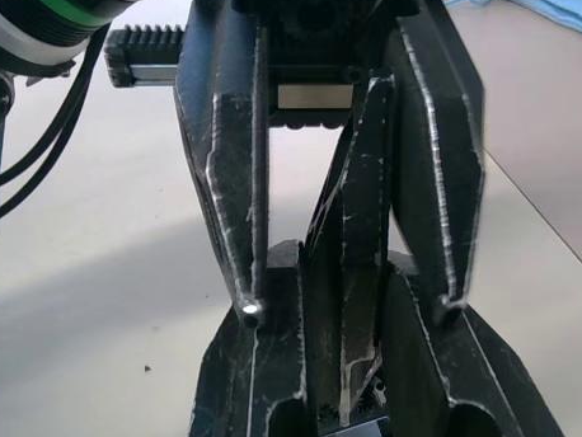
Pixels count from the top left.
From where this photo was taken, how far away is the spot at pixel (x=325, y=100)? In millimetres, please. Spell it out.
one hundred twenty-one millimetres

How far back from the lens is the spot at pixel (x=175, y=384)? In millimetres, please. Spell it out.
three hundred millimetres

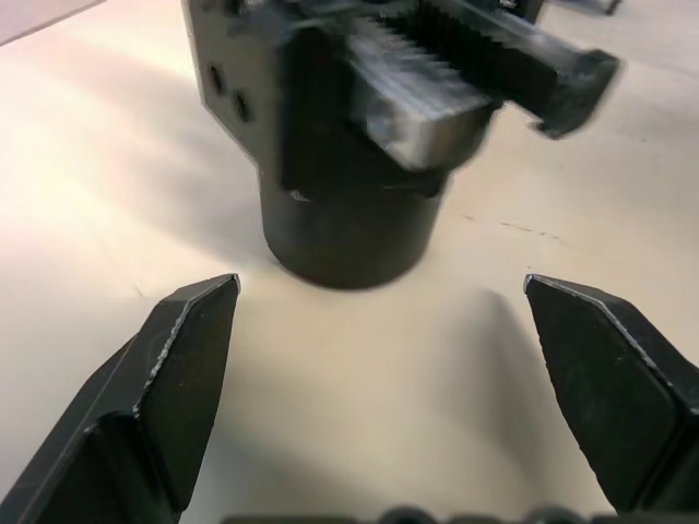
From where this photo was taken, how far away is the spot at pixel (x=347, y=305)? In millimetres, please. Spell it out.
one hundred eight millimetres

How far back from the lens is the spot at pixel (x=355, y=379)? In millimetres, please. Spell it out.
ninety-six millimetres

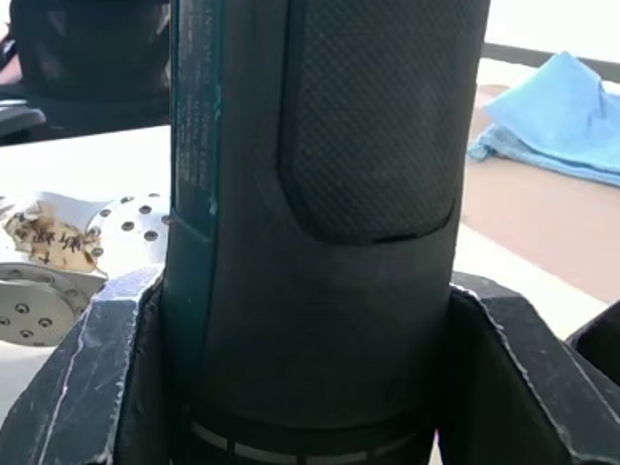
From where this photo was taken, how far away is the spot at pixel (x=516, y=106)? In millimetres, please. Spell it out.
six hundred fifty-five millimetres

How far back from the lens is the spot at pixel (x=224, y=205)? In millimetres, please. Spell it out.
sixty-six millimetres

